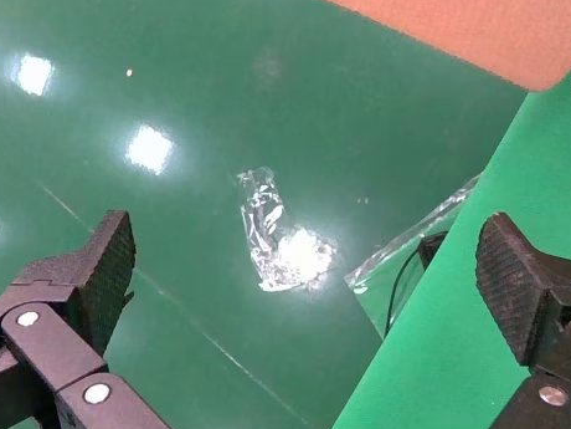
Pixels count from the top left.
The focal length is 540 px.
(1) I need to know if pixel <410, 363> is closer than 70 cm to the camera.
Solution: Yes
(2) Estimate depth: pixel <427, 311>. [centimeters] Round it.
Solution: 31 cm
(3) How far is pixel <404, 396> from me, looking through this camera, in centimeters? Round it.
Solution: 32 cm
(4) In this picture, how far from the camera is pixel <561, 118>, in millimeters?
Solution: 274 mm
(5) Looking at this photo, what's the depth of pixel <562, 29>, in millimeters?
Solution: 206 mm
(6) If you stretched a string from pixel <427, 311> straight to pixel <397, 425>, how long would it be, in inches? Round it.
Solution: 3 in
